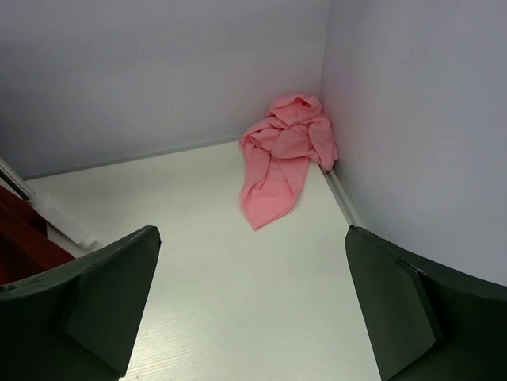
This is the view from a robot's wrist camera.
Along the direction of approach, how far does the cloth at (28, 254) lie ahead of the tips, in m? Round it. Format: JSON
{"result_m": 0.12}
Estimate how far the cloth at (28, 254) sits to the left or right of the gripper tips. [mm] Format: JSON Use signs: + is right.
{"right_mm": -303}
